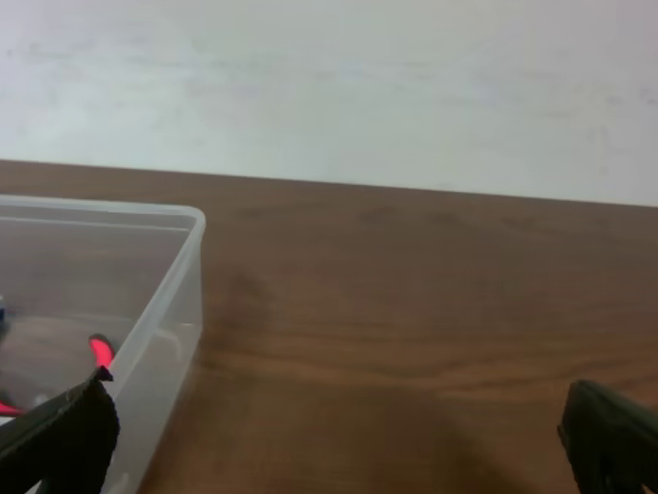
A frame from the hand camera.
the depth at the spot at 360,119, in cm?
56.3 centimetres
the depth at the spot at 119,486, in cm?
24.5 centimetres
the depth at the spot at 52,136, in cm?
60.7 centimetres
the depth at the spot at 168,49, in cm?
53.8 centimetres
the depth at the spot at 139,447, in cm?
26.2 centimetres
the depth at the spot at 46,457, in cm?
7.6 centimetres
